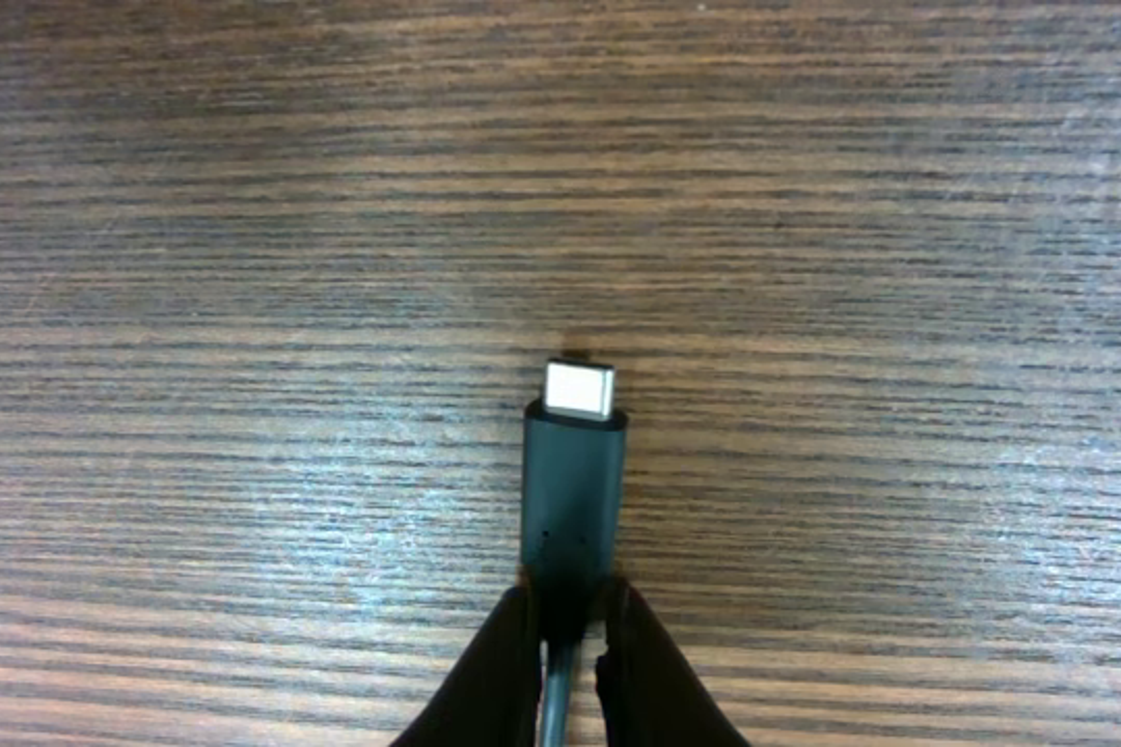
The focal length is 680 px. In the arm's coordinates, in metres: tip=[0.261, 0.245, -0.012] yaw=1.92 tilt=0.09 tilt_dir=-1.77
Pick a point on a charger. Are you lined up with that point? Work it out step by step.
Charger: pixel (576, 499)
Spot straight below the gripper: (573, 618)
Error right in the image ~ 0.001 m
Error up in the image ~ 0.021 m
Image right, in the arm's axes = (cos(yaw), sin(yaw)) = (cos(1.92), sin(1.92)) = (-0.342, 0.940)
Image up, in the arm's axes = (-sin(yaw), cos(yaw)) = (-0.940, -0.342)
Move = error right * image right + error up * image up = 0.001 * (-0.342, 0.940) + 0.021 * (-0.940, -0.342) = (-0.020, -0.006) m
New position = tip + move = (0.261, 0.245) + (-0.020, -0.006) = (0.241, 0.239) m
Distance to move = sqrt((-0.020)**2 + (-0.006)**2) = 0.021 m
Lined up (within 0.02 m)? 0.021 >= 0.02, so no
